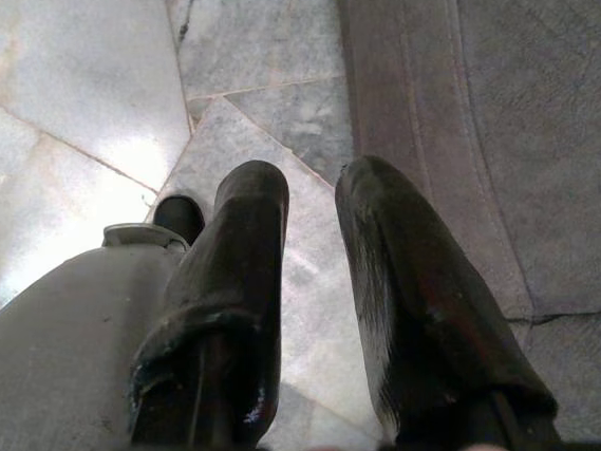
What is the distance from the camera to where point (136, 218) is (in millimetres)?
611

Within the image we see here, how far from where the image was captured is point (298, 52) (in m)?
0.632

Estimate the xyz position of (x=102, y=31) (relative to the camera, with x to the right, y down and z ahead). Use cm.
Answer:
(-27.3, -26.8, 58.3)

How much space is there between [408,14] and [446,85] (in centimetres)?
6.2

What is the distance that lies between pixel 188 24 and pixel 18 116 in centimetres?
26.4

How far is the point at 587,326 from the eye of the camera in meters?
0.314

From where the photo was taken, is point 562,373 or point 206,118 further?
point 206,118

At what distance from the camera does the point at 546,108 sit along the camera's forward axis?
26.9 cm

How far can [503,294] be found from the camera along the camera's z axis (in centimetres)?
31.8

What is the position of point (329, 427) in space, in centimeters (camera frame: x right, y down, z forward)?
(4.7, 33.2, 71.4)

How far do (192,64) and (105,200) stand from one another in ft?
0.752

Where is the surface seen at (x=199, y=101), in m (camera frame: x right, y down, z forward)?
(-0.145, -0.176, 0.607)

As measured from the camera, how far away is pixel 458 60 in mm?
285

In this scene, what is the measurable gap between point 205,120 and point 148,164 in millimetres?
102

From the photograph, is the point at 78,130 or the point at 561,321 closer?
the point at 561,321

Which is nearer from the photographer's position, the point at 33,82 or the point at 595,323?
the point at 595,323

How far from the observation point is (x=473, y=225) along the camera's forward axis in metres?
0.311

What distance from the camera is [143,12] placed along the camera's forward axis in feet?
1.934

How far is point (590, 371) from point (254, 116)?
0.493m

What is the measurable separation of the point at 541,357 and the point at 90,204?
565 millimetres

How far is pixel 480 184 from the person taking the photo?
0.982ft
